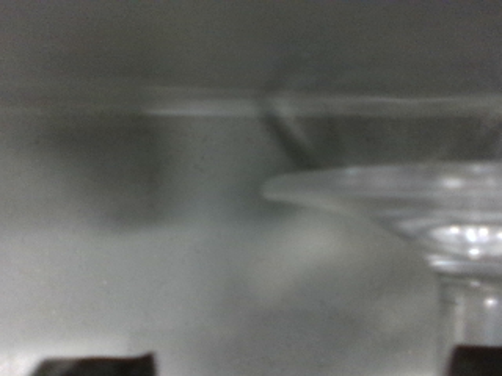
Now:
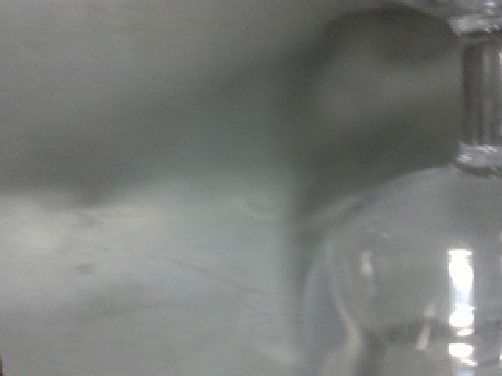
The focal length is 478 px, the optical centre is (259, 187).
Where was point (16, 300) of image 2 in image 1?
out of view
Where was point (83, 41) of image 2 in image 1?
out of view
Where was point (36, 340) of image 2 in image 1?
out of view
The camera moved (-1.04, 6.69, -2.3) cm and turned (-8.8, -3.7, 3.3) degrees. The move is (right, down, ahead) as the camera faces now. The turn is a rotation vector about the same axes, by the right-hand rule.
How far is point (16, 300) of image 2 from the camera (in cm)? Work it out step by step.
Match in image 1: out of view, so can't triangulate
Depth ≈ 12.9 cm
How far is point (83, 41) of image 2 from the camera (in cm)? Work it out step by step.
Match in image 1: out of view, so can't triangulate
Depth ≈ 11.8 cm
